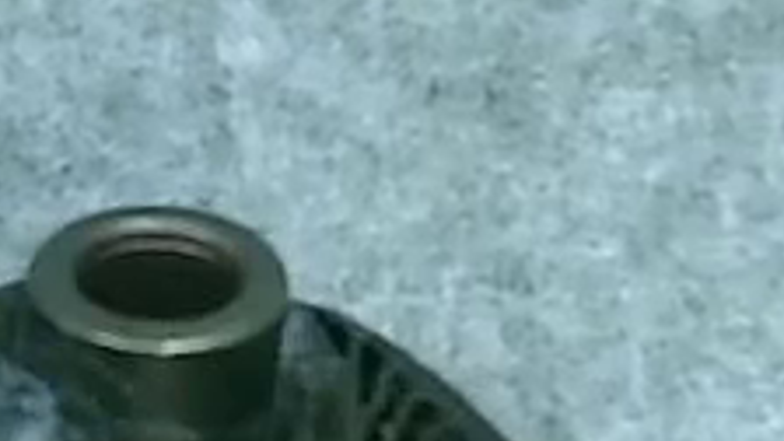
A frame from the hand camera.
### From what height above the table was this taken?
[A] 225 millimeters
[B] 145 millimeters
B

